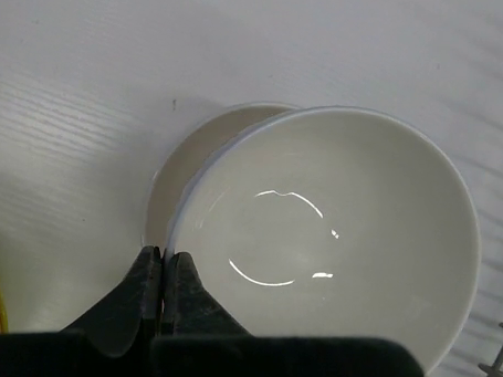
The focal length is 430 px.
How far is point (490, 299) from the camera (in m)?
0.303
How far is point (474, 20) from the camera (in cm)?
27.9
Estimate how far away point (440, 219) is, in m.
0.164
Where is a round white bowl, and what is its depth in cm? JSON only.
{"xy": [328, 226], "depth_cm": 19.5}
